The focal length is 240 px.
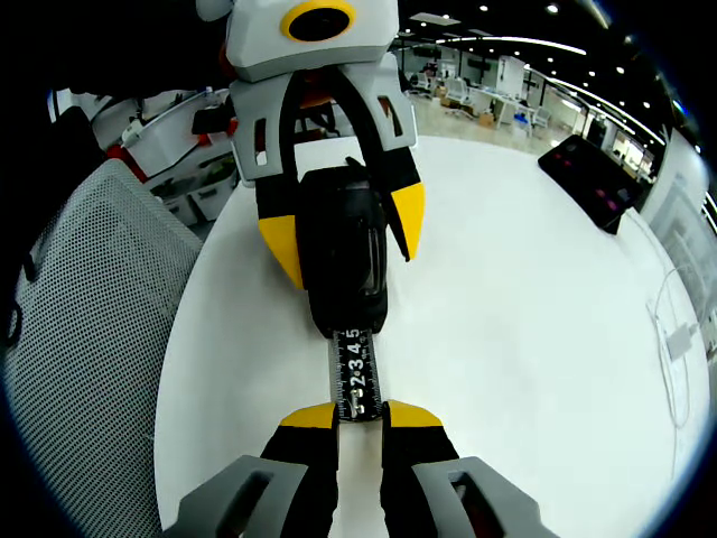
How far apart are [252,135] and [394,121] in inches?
3.10

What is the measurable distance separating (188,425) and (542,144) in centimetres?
446.7

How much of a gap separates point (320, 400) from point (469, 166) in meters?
0.38

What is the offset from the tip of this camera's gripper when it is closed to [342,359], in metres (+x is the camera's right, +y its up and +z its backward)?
(-0.015, 0.018, -0.007)

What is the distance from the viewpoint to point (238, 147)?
4.02 inches

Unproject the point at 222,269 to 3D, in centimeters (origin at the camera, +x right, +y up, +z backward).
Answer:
(-13.4, 1.4, -20.0)

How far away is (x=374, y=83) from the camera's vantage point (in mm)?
94

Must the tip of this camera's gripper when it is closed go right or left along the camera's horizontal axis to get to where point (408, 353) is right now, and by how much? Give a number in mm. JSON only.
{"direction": "right", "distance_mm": 27}

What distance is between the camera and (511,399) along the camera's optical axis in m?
0.12

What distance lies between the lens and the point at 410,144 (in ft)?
0.38

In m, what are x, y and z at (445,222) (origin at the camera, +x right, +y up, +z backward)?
(0.086, 0.063, -0.226)

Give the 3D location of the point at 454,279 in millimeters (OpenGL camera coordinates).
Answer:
(75, 3, -182)

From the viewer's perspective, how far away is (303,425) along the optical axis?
7.7 centimetres

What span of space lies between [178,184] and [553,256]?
192.2 centimetres

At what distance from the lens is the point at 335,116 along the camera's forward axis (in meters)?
0.91

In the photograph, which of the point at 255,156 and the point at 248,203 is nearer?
the point at 255,156

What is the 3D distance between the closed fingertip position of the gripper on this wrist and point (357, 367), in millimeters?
16

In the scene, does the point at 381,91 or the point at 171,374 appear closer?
the point at 381,91

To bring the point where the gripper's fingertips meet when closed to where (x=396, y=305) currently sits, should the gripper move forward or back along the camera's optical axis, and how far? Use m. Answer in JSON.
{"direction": "forward", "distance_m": 0.046}

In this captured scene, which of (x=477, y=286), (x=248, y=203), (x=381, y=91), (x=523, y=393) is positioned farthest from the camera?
(x=248, y=203)

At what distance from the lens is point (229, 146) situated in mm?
786

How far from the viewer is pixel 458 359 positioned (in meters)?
0.14

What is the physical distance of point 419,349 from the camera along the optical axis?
0.491 ft

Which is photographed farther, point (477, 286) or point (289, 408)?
point (477, 286)

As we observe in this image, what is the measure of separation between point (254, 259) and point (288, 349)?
0.10 m

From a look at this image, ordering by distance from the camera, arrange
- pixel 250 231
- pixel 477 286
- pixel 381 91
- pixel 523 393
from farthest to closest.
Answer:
pixel 250 231 > pixel 477 286 > pixel 523 393 > pixel 381 91

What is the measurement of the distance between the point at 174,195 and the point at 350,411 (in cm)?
173.6
